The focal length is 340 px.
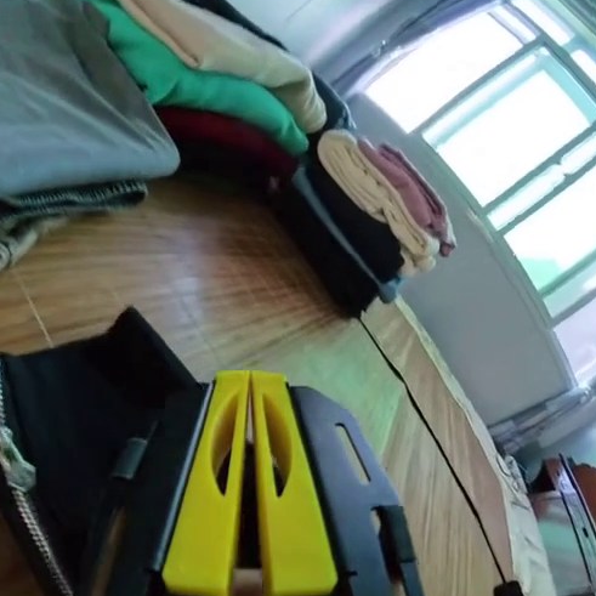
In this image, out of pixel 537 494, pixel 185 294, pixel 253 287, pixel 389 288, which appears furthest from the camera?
pixel 537 494

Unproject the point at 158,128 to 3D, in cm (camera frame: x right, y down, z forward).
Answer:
(-14.8, -20.0, 35.1)

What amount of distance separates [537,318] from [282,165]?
2.287 meters

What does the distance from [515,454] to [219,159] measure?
2668mm

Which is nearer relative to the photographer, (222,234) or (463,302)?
(222,234)

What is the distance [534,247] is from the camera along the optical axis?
2215mm

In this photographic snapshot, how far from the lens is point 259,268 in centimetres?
54.5

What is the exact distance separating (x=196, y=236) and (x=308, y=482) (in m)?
0.424

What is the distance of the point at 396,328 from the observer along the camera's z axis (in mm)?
1113

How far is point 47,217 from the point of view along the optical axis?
0.233 m

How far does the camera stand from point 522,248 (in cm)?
224.4

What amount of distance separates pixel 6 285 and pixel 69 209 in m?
0.086

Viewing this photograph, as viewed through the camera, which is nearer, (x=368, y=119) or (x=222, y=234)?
(x=222, y=234)

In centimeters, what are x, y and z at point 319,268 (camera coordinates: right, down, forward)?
(4.9, -6.5, 77.0)

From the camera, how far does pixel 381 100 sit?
2.602 m

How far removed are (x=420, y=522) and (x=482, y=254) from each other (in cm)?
222.1

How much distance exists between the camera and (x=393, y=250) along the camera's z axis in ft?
2.297

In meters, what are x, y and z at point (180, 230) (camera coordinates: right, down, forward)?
(-0.150, -0.093, 0.431)

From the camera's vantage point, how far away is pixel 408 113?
2518 millimetres

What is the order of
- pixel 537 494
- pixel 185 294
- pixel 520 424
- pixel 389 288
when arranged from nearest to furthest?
1. pixel 185 294
2. pixel 389 288
3. pixel 537 494
4. pixel 520 424

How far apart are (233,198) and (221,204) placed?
0.261 feet

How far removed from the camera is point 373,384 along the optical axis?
634 mm

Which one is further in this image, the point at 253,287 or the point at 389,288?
the point at 389,288
